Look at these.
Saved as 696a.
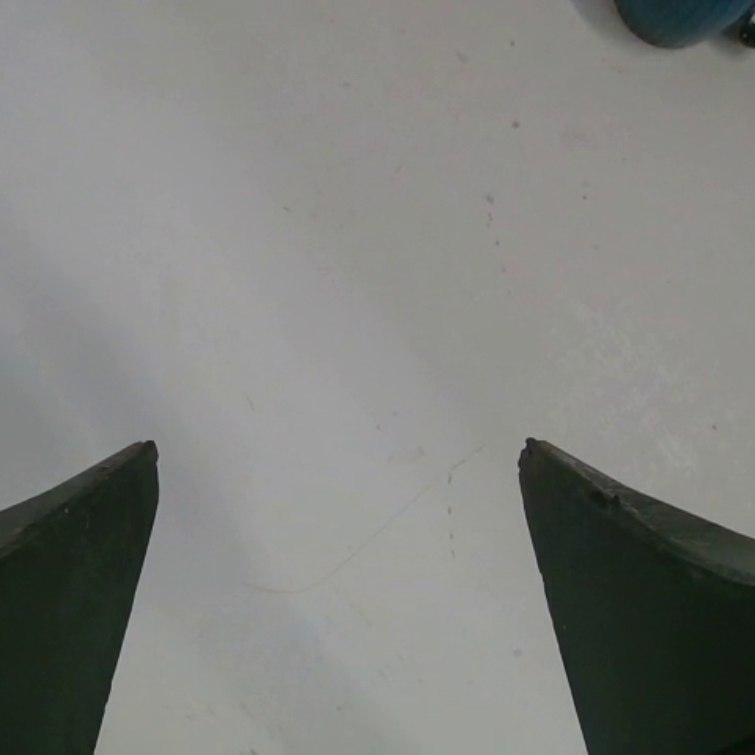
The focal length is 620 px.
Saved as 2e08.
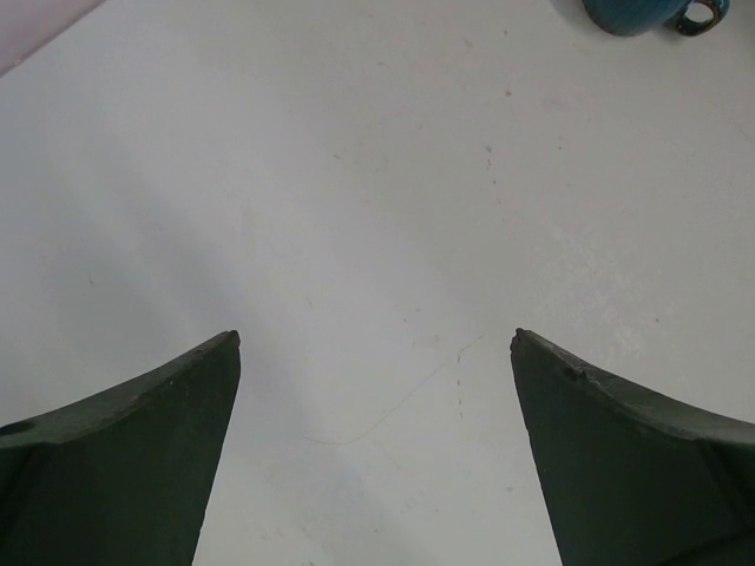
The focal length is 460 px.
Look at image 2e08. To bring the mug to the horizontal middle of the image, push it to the left.
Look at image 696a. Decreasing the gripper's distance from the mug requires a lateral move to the right.
